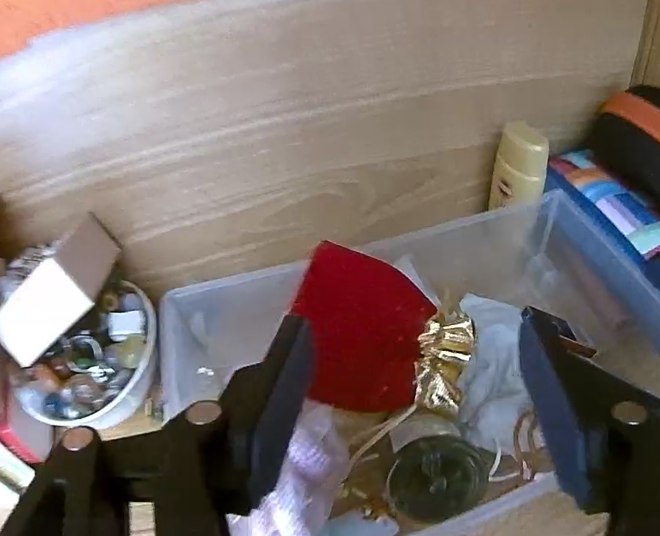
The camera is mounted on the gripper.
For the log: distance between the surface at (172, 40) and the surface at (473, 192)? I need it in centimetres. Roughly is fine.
roughly 25 cm
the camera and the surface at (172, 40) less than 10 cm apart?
no
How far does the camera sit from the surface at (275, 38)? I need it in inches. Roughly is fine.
roughly 9 in
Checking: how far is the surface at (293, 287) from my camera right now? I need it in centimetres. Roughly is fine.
roughly 26 cm
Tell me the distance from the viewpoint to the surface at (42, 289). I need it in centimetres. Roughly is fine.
roughly 20 cm
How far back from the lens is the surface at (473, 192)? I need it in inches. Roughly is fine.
roughly 13 in
